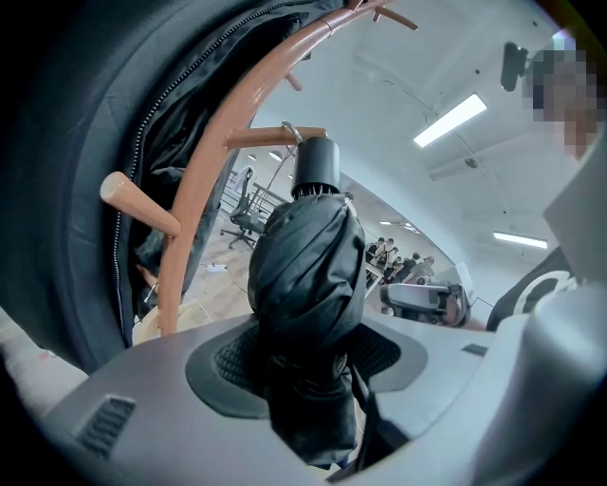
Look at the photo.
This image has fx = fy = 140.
The short wooden peg located at x=270, y=138 and the point at x=192, y=304: distance?
1) 224 cm
2) 21 cm
3) 102 cm
4) 46 cm
Answer: 4) 46 cm
Checking: how far is the short wooden peg located at x=270, y=138 from my camera right now?
1) 20 cm
2) 4 cm
3) 12 cm
4) 7 cm
Answer: 3) 12 cm
From the camera, how far is the point at x=222, y=119?
1) 10 cm
2) 5 cm
3) 2 cm
4) 1 cm
Answer: 1) 10 cm
In three-dimensional space, how far apart are the point at x=238, y=205 and the point at x=256, y=142?
1) 225 cm
2) 107 cm
3) 473 cm
4) 995 cm
Answer: 1) 225 cm
Checking: how far is the point at x=222, y=119 from the point at x=278, y=185?
1) 261 cm
2) 159 cm
3) 702 cm
4) 428 cm
Answer: 4) 428 cm
distance the point at x=337, y=118 and the point at x=230, y=264
1) 227 cm
2) 362 cm
3) 142 cm
4) 89 cm
Answer: 2) 362 cm
What's the z-distance of the point at x=192, y=304 from the camera?
1) 22 cm
2) 34 cm
Answer: 2) 34 cm
